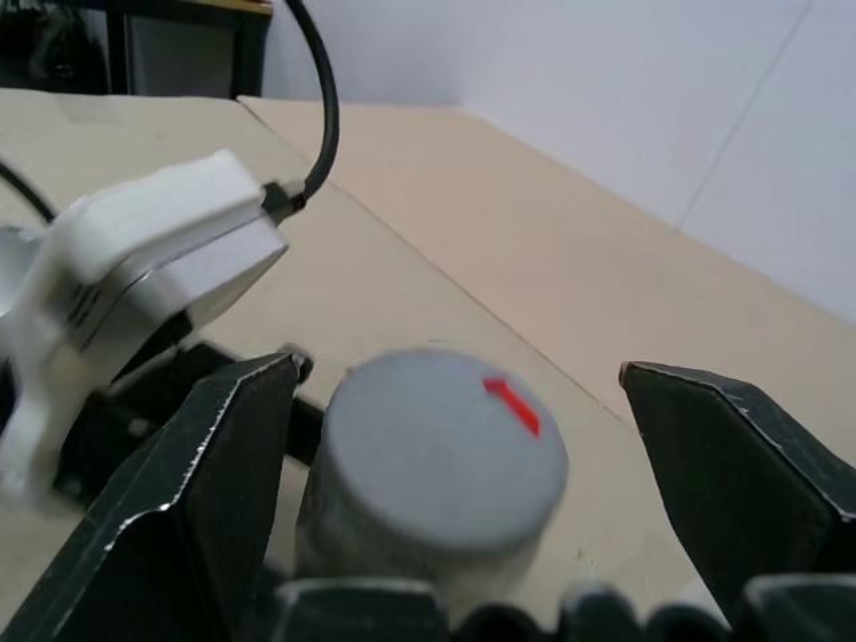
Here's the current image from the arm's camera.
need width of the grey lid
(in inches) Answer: 2.0
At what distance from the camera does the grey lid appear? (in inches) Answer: 4.3
